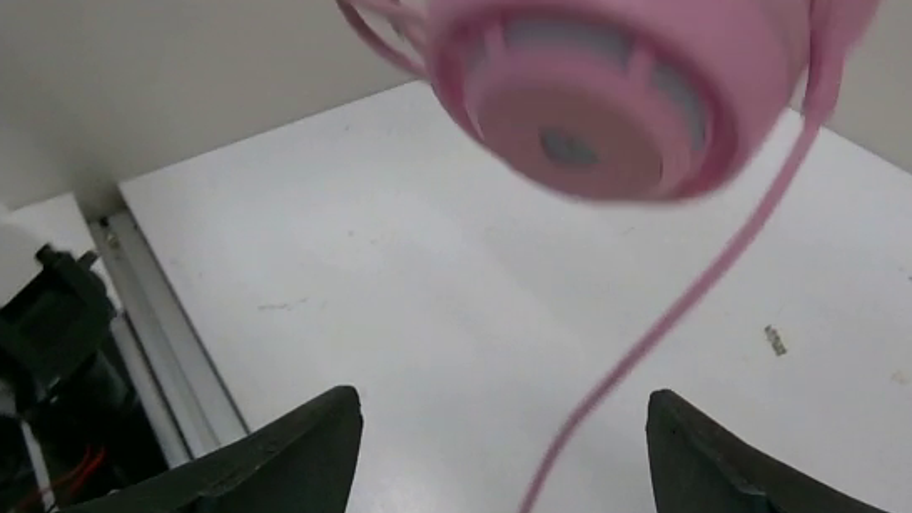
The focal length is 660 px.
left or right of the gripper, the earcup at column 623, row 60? right
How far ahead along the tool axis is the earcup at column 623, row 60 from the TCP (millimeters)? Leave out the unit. 61
